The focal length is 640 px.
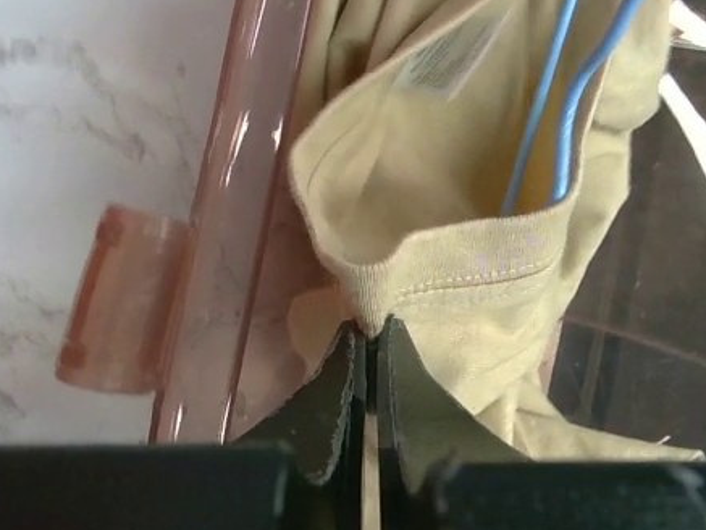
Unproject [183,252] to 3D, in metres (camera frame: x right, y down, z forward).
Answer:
(-0.034, -0.002, 0.128)

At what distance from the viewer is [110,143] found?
0.232 m

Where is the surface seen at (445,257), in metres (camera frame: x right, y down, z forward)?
(0.021, -0.002, 0.145)

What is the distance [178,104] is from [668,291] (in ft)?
0.794

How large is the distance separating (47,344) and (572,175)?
18.4 cm

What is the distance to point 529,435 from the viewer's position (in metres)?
0.227

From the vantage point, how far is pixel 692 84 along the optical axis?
311mm

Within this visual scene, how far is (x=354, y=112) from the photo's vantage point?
6.07 inches

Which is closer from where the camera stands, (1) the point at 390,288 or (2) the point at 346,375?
(2) the point at 346,375

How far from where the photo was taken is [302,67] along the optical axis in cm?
16.2

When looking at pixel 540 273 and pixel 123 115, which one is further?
pixel 123 115

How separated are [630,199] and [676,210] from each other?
1.08 inches

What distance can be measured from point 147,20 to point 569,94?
0.157 meters

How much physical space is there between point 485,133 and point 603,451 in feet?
0.436

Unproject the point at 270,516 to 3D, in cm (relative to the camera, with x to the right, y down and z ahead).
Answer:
(-0.4, 1.3, 3.3)

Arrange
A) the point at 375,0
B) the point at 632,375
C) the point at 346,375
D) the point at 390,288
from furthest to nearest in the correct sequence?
the point at 632,375
the point at 375,0
the point at 390,288
the point at 346,375

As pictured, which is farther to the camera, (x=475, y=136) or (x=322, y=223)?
(x=475, y=136)

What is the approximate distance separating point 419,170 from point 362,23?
0.042 m

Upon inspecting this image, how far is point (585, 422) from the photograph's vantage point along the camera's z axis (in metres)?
0.294

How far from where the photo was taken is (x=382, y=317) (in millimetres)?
139

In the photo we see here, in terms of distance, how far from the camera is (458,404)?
0.093 metres

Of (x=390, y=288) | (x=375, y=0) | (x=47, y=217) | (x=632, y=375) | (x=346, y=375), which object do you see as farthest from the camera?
(x=632, y=375)

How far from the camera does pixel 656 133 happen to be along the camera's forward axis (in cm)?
30.5
